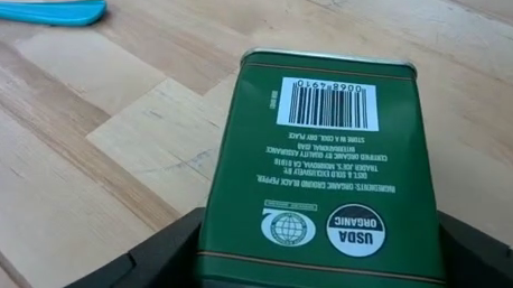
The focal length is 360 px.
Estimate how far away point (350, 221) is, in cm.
8.3
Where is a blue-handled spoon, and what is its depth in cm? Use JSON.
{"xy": [81, 12], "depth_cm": 17.9}
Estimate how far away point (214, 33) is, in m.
0.177
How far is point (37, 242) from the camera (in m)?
0.112
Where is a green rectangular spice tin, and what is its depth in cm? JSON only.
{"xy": [319, 267], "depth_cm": 7.7}
